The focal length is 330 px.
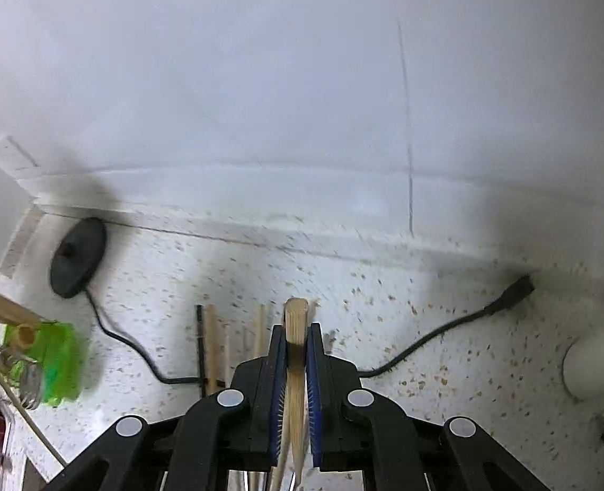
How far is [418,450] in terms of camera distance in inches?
2.28

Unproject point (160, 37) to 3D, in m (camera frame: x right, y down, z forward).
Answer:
(-0.095, -0.142, 0.173)

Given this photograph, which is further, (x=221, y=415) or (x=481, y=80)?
(x=481, y=80)

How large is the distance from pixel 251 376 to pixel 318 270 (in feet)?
0.879

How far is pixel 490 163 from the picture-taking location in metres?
0.190

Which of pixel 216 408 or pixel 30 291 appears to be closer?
pixel 216 408

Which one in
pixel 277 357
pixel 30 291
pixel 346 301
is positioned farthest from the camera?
pixel 30 291

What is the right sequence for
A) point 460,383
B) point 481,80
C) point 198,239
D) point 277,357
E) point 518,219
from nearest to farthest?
1. point 277,357
2. point 481,80
3. point 518,219
4. point 460,383
5. point 198,239

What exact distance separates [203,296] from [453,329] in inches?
11.17

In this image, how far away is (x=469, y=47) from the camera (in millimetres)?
128

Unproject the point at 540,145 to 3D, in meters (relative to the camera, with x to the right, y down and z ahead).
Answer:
(0.150, -0.064, 0.158)

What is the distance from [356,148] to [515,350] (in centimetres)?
23.8

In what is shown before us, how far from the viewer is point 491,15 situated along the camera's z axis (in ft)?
0.347

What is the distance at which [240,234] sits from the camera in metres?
0.387

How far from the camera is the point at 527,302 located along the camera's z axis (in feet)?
0.885

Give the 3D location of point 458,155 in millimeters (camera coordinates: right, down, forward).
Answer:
(105, -61, 197)

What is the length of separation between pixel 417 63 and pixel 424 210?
13.8 cm

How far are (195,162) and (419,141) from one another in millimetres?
212

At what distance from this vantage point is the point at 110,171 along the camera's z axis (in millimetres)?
373

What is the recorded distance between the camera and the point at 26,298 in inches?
19.75

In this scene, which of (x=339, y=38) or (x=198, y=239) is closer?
(x=339, y=38)

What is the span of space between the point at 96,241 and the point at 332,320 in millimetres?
422

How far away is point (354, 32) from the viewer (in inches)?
5.70
